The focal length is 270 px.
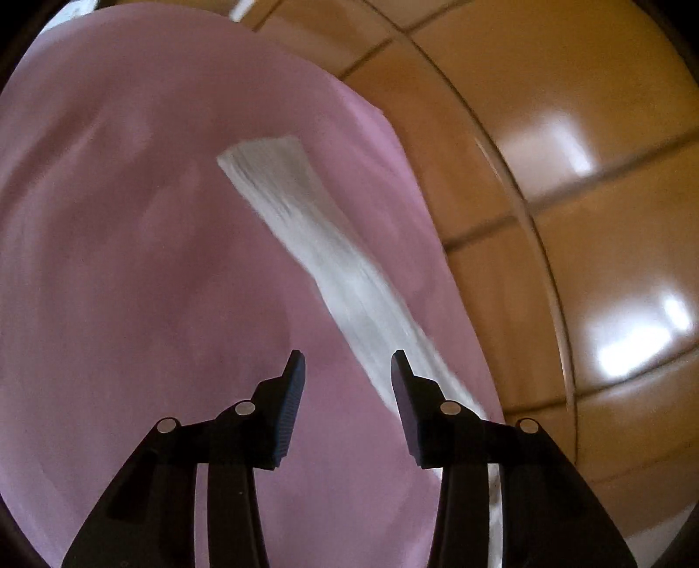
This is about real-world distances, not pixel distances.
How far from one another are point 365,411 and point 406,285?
0.14 metres

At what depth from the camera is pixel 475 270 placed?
1.350 feet

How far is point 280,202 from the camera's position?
0.17 meters

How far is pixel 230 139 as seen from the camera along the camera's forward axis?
6.22 inches

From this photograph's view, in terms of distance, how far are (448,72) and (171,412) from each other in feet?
1.68

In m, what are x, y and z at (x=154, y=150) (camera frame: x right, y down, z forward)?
(-0.115, -0.082, 0.112)

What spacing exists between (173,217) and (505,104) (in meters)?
0.44

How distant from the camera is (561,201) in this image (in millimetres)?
294

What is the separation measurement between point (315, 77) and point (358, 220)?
0.26 m

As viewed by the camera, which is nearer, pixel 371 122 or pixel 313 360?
pixel 313 360

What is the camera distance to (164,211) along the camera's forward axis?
11.2cm

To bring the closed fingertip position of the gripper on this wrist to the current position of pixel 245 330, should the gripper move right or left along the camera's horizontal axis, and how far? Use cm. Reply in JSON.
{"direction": "left", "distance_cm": 5.3}

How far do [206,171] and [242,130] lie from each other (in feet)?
0.20

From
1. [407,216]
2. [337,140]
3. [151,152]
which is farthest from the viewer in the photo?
[407,216]

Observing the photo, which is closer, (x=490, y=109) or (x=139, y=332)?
(x=139, y=332)

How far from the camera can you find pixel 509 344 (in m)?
0.42

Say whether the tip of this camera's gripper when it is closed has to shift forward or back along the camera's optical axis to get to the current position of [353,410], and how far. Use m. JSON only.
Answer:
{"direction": "forward", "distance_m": 0.032}

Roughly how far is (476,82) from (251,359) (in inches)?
18.32

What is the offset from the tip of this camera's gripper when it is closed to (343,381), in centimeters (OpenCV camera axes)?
(-0.4, 2.5, 3.6)

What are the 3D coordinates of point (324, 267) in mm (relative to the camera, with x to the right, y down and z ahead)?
(-17, -15, 187)

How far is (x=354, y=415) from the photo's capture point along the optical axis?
0.16 m

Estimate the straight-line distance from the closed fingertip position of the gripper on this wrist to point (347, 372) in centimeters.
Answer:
4.6

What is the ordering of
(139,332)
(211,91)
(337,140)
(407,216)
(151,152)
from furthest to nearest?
(407,216) → (337,140) → (211,91) → (151,152) → (139,332)

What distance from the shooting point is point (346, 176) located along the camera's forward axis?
255 millimetres

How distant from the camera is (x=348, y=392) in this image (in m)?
0.17

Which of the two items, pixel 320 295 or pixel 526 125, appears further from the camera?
pixel 526 125

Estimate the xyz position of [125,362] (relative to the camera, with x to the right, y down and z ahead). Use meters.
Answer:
(-0.094, 0.031, 0.079)
